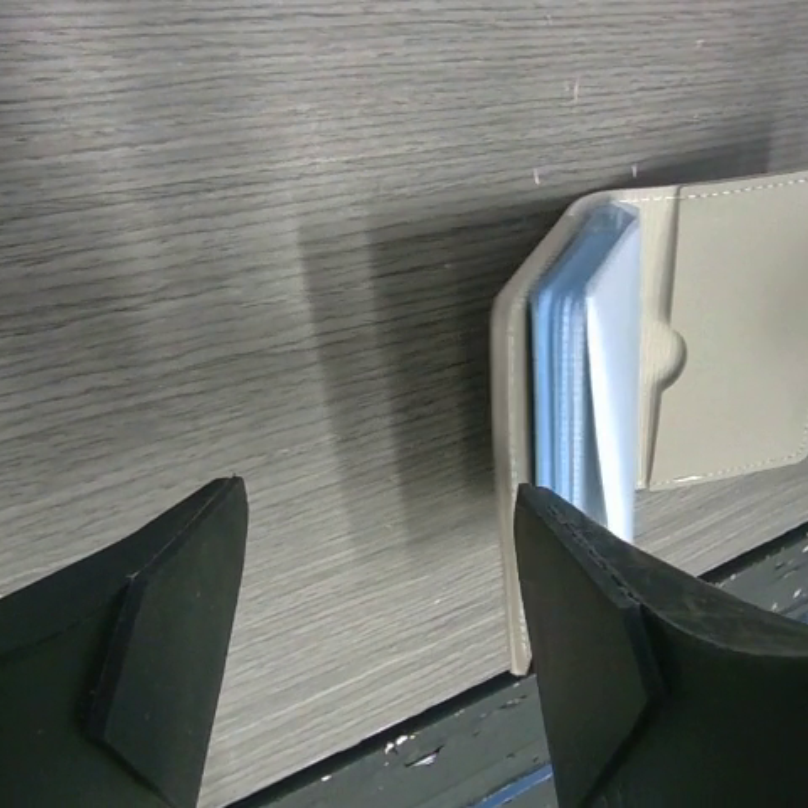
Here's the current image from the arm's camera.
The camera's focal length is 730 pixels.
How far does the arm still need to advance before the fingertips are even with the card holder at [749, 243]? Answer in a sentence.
For the fingertips to be even with the card holder at [749, 243], the arm must advance 7.7 cm.

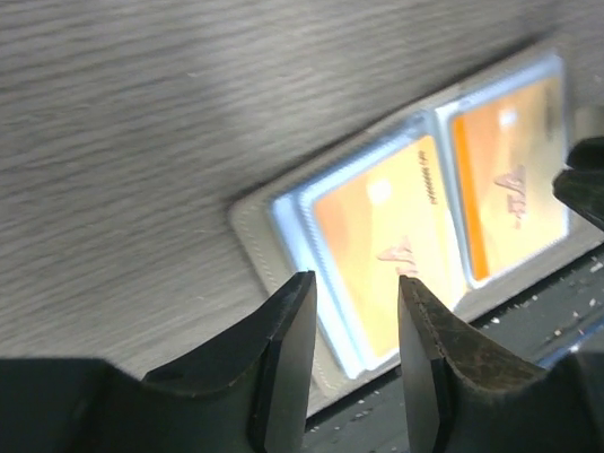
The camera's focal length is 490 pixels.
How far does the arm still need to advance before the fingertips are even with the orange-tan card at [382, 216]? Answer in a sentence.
For the fingertips to be even with the orange-tan card at [382, 216], the arm must advance 3.8 cm.

